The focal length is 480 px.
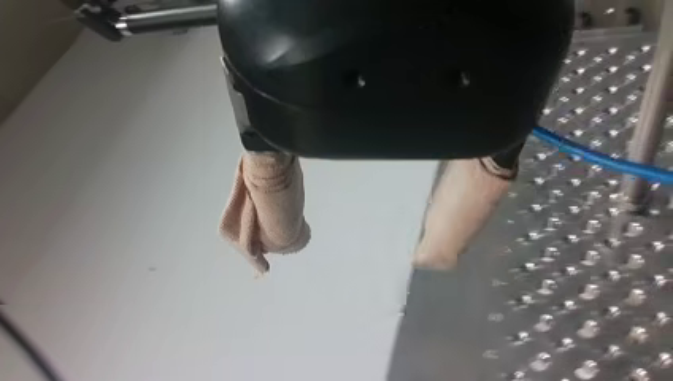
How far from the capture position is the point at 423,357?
0.250m

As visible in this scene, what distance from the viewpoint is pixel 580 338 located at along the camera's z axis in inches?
9.21

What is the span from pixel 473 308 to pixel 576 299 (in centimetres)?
5.1

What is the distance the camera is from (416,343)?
0.256 metres

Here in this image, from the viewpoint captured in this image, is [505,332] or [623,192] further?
[623,192]

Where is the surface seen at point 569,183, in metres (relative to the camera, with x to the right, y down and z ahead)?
(0.136, -0.013, 0.291)

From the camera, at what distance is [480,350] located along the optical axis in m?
0.244

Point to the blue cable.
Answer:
(596, 156)

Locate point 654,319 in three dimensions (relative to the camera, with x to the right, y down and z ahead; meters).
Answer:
(0.148, 0.054, 0.229)

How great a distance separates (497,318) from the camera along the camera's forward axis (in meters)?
0.252

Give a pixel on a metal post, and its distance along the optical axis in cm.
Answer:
(646, 119), 22.2 cm

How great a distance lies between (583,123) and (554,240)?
93 millimetres

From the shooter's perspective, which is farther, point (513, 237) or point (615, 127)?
point (615, 127)

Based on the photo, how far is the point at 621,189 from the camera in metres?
0.268

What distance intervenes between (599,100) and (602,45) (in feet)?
0.183

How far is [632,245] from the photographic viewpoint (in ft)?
0.836

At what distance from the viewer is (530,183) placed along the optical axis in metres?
0.297

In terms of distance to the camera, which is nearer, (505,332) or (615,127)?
(505,332)

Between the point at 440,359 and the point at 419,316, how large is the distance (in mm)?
26
